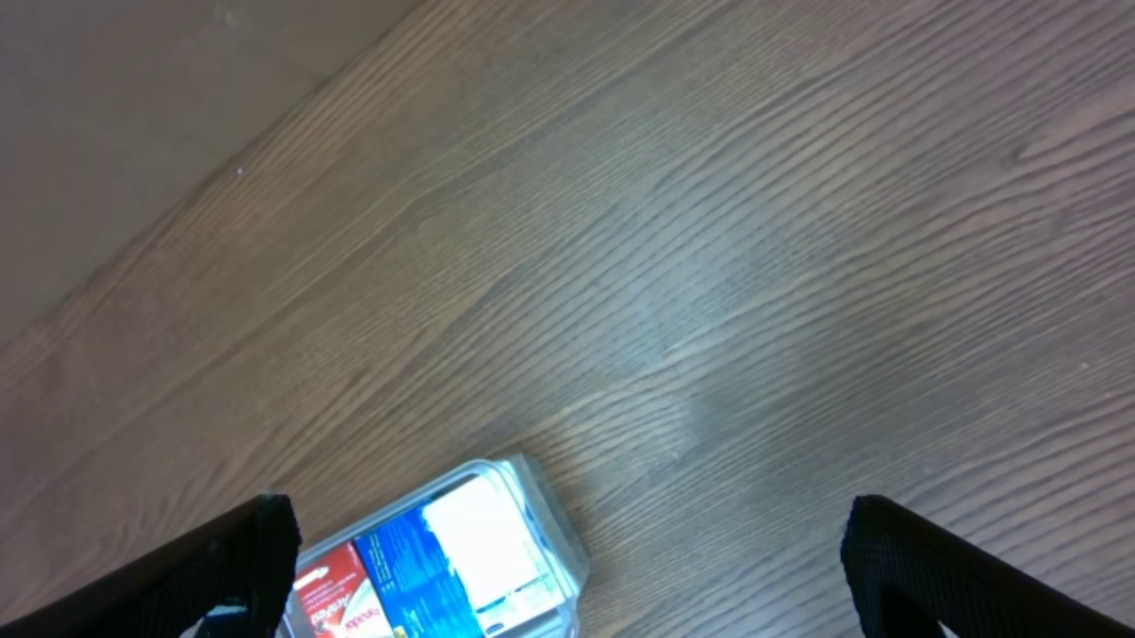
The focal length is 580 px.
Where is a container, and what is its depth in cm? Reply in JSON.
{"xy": [458, 564], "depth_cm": 43.4}
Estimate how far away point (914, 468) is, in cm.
39.1
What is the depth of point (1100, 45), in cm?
36.7
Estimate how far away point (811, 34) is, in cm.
41.7
